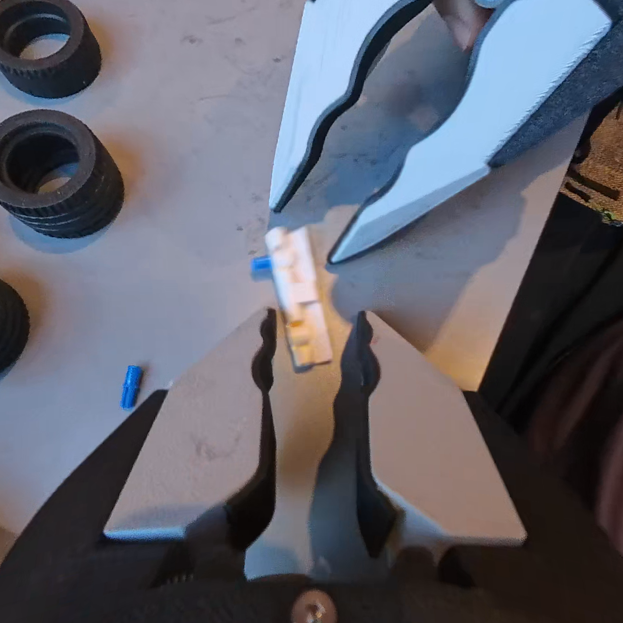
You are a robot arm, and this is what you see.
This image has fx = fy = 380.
Of the spot at pixel x=159, y=555 and the spot at pixel x=130, y=301, the shallower in depth is the spot at pixel x=159, y=555.
As the crow flies, the spot at pixel x=171, y=268 to the spot at pixel x=159, y=555 is 0.123 metres.
Comparing the spot at pixel x=171, y=268 and the spot at pixel x=145, y=47, the more distant object is the spot at pixel x=145, y=47.
Seen from the camera, the spot at pixel x=601, y=23 lies at a depth of 0.104 metres.
From the viewpoint of this photo, the spot at pixel x=221, y=255 is 0.164 metres away.
